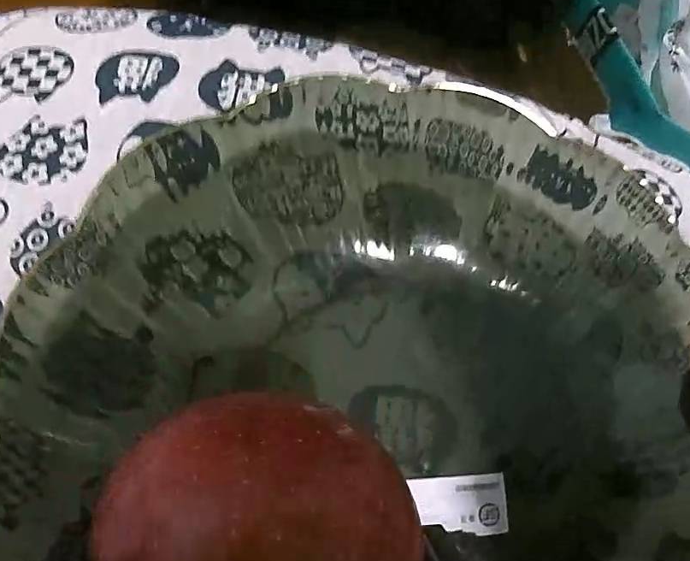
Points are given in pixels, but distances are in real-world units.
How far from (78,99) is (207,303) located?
0.117 meters

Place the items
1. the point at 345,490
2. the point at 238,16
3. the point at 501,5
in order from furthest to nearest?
the point at 238,16, the point at 501,5, the point at 345,490

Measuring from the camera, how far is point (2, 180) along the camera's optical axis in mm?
182

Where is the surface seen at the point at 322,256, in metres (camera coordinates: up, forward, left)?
(0.009, 0.200, 0.008)

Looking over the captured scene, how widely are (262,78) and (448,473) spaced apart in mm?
179

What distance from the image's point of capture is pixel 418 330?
194mm

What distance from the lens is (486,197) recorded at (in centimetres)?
22.6

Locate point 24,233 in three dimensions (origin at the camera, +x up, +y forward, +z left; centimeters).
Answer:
(2.4, 17.7, 12.2)

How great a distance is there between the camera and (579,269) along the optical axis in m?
0.217

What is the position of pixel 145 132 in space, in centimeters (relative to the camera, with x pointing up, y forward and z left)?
(6.5, 20.2, 7.9)

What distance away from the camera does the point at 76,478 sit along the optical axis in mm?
123

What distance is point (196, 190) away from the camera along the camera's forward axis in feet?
0.646

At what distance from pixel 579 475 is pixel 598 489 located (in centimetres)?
1.0

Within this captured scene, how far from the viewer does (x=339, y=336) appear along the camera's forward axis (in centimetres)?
18.6

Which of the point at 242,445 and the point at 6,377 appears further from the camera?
the point at 6,377

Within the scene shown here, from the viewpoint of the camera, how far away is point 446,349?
19.2cm

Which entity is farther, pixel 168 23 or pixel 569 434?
pixel 168 23

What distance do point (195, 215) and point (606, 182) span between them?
16.2 cm

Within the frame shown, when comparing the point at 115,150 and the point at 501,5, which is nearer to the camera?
the point at 115,150

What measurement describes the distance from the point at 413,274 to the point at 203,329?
0.272 ft

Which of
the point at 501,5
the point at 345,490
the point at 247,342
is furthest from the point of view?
the point at 501,5

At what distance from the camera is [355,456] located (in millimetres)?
94

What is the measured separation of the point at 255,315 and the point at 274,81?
10.9 centimetres
